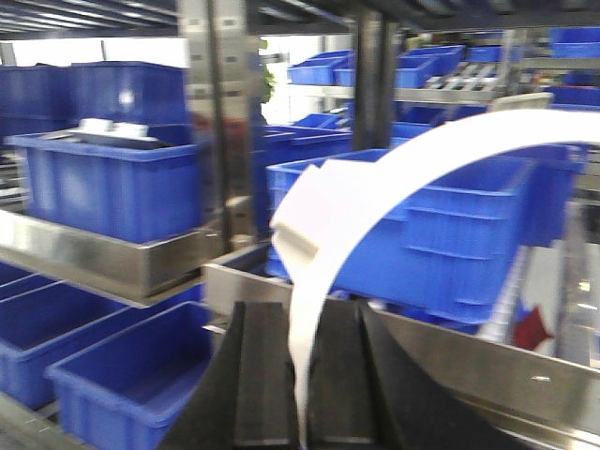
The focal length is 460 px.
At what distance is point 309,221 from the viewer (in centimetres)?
11.8

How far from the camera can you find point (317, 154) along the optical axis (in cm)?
104.4

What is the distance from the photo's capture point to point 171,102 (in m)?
1.065

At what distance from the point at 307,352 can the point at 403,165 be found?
48 millimetres

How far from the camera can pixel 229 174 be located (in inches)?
30.07

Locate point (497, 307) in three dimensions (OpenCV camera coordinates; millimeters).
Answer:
(270, 132, 638)

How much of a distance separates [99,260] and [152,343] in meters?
0.163

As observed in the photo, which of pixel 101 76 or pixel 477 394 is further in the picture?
pixel 101 76

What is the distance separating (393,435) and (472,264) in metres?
0.524

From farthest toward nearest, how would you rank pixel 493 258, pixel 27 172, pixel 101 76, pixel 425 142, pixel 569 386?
1. pixel 101 76
2. pixel 27 172
3. pixel 493 258
4. pixel 569 386
5. pixel 425 142

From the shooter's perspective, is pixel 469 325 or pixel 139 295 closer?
pixel 469 325

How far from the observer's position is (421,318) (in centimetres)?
59.2

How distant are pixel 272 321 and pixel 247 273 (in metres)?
0.567

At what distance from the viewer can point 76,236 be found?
29.46 inches

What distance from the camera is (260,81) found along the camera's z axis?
731 mm

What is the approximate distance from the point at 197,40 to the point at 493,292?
21.70 inches

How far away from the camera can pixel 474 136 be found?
0.357 ft

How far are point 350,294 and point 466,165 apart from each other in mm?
371

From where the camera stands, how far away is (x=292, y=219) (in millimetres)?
123

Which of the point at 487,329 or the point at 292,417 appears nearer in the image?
the point at 292,417

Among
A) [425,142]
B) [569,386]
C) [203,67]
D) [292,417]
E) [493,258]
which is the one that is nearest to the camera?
[292,417]

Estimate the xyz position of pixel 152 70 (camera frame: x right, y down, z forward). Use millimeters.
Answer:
(-315, -301, 991)

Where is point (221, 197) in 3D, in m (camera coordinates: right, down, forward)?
(-0.132, -0.024, 0.778)
